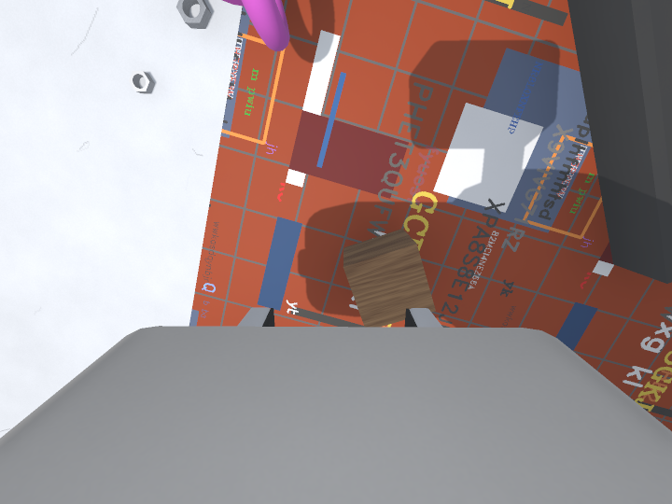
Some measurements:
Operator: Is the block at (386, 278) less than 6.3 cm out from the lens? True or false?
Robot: False.
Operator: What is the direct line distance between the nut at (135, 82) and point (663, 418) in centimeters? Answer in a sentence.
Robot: Between the nut at (135, 82) and point (663, 418), the distance is 40 cm.
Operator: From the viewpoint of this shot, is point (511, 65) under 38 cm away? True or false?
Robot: True.
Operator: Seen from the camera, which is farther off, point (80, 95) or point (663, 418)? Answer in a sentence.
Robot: Between point (80, 95) and point (663, 418), the more distant from the lens is point (663, 418).
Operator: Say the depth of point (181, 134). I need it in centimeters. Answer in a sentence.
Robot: By my estimate, point (181, 134) is 17 cm from the camera.
